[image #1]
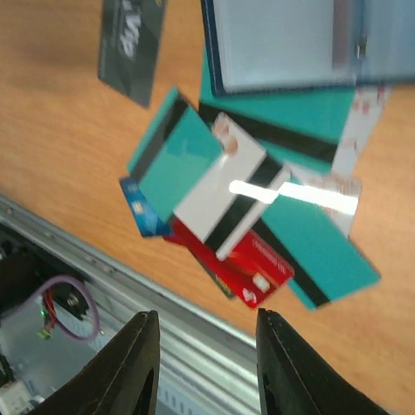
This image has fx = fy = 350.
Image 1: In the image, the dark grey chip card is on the left.
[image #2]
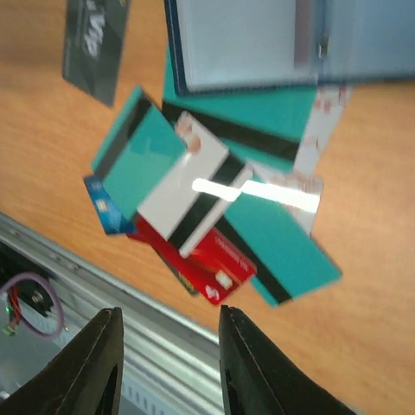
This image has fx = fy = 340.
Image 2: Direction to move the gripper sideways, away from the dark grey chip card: right.
